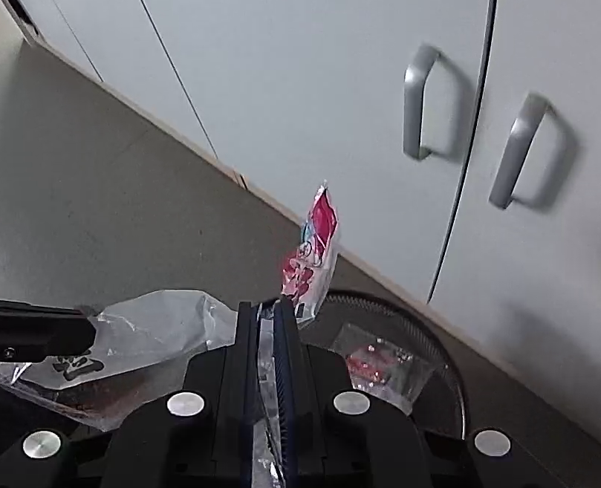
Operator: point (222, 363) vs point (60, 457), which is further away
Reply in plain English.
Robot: Point (222, 363), it's more distant.
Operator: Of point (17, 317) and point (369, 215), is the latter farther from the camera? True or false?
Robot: True.
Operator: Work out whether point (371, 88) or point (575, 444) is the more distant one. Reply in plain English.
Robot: Point (575, 444) is the farther one.
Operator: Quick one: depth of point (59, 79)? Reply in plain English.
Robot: The camera is 112.8 cm from point (59, 79).
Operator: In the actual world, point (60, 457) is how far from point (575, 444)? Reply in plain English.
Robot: approx 69.1 cm
